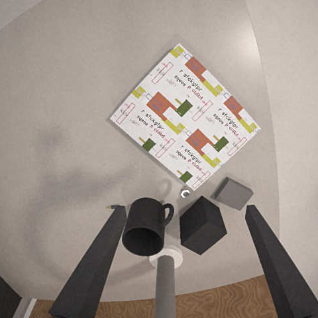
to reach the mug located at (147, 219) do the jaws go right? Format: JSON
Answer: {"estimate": false}
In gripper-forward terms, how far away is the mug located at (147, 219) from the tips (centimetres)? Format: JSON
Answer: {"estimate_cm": 19.2}
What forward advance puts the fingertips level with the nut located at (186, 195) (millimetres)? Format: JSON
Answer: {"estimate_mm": 266}
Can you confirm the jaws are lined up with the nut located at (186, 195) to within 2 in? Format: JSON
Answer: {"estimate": false}
